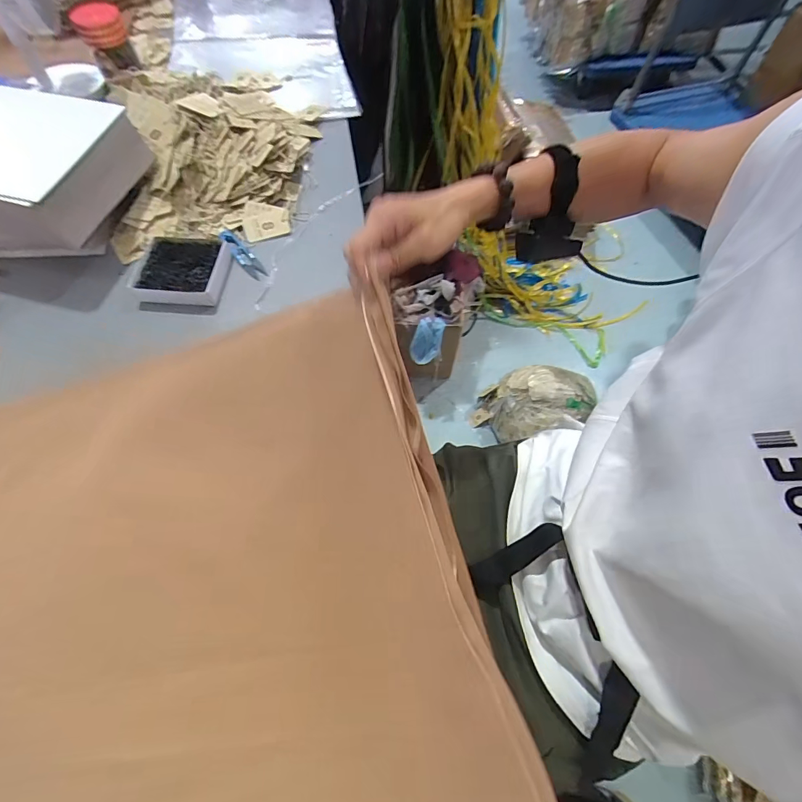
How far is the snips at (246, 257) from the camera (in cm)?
59.9
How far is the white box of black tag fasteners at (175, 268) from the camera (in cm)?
57.3
